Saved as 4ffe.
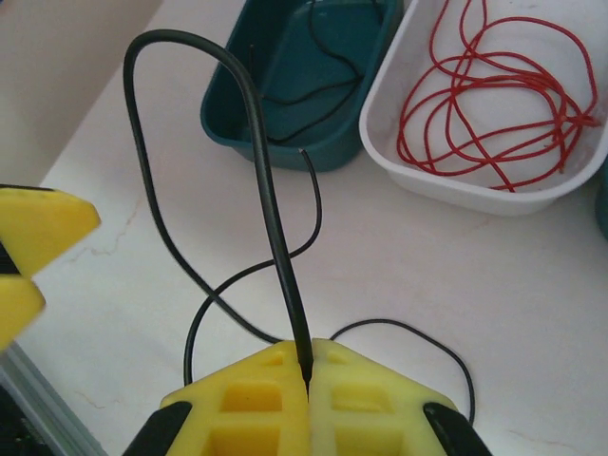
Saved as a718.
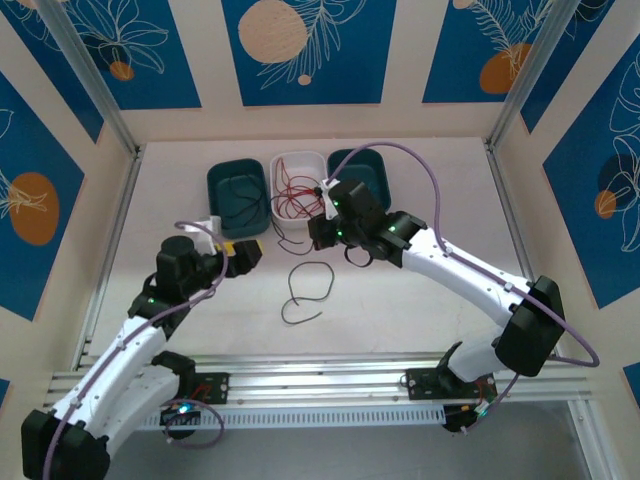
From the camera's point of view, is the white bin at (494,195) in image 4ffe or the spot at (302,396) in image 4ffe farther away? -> The white bin at (494,195) in image 4ffe
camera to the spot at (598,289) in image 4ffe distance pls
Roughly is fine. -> 255 mm
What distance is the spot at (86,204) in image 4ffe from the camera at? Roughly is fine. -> 223 mm
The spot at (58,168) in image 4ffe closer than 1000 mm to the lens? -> Yes
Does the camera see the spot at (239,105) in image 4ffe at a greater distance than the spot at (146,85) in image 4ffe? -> No
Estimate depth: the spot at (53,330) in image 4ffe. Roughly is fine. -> 430 mm
